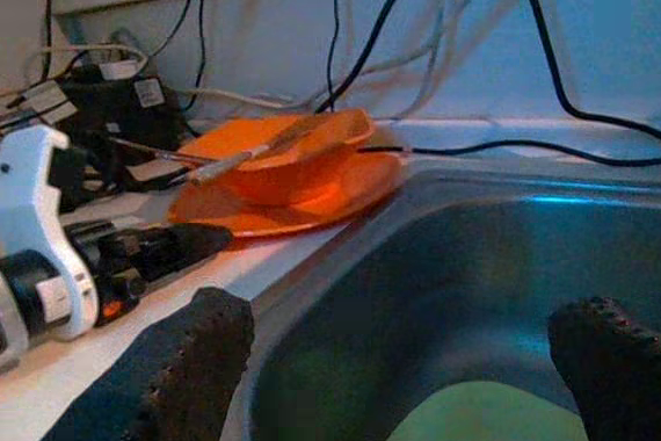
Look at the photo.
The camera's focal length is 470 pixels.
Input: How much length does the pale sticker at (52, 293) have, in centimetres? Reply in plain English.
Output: I make the pale sticker at (52, 293) about 2.3 centimeters.
